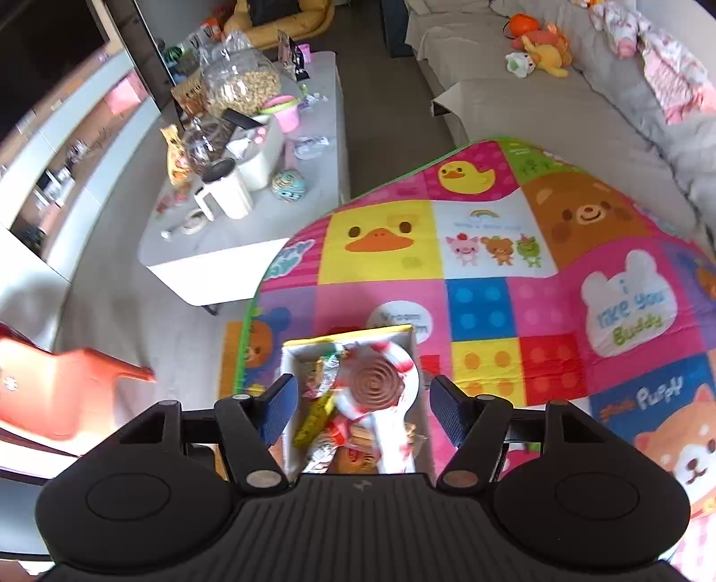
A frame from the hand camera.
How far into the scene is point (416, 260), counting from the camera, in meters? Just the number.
0.503
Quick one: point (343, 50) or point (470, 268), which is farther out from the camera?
point (343, 50)
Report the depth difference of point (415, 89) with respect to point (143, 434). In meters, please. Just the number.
1.573
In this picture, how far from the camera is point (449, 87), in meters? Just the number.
1.046
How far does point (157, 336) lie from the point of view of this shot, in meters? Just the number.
1.117
